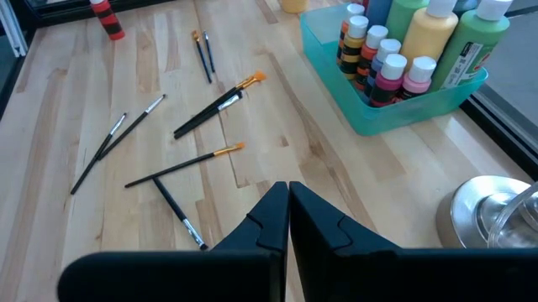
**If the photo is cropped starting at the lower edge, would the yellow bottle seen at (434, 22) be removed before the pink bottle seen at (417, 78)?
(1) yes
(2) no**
2

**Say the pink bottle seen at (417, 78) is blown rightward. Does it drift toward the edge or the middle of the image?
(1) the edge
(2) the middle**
1

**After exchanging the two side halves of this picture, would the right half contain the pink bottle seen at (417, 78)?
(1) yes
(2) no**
2

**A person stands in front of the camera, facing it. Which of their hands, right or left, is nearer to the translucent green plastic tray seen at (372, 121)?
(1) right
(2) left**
2

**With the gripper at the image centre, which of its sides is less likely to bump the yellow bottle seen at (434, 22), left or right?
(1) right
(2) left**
2

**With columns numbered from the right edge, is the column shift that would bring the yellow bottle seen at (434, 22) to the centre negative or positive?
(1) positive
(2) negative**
1

